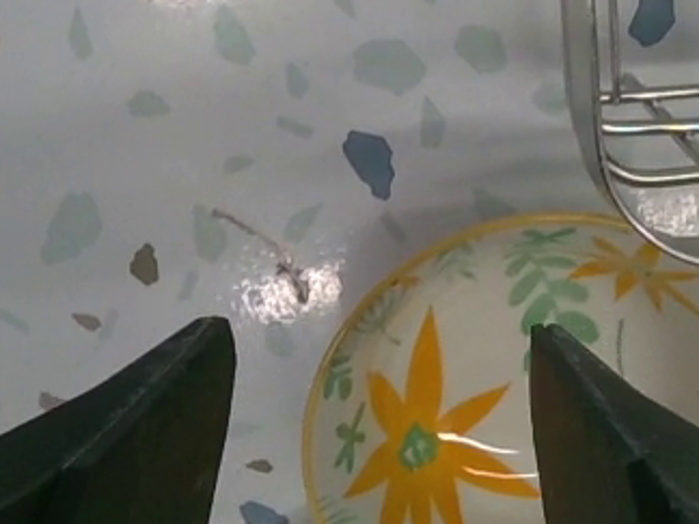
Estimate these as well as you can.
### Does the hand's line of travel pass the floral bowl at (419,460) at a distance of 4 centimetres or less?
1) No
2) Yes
1) No

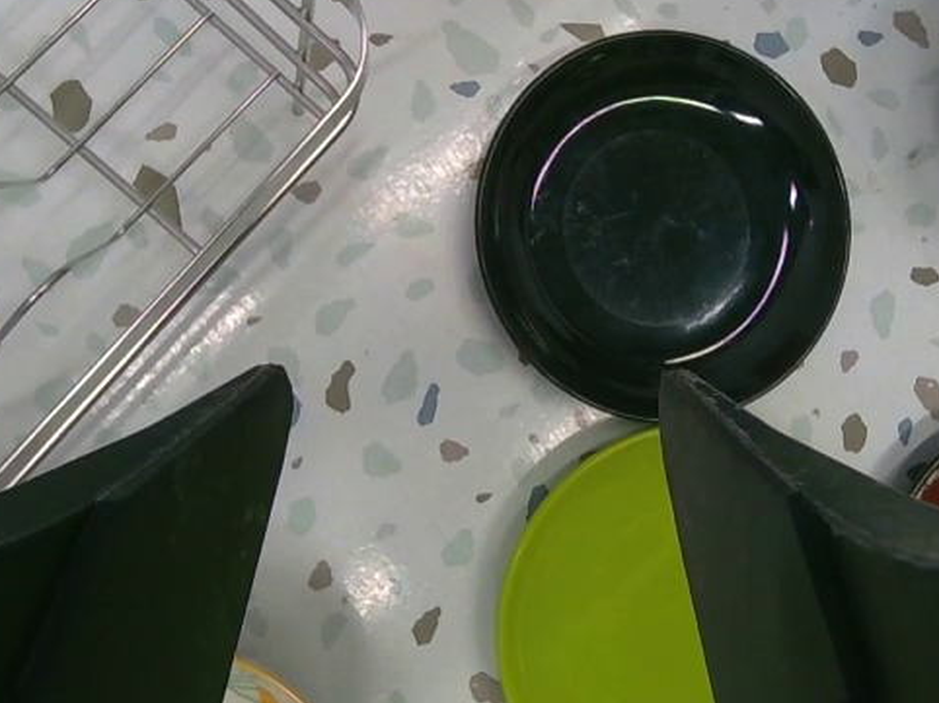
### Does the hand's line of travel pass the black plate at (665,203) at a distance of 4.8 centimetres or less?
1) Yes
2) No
2) No

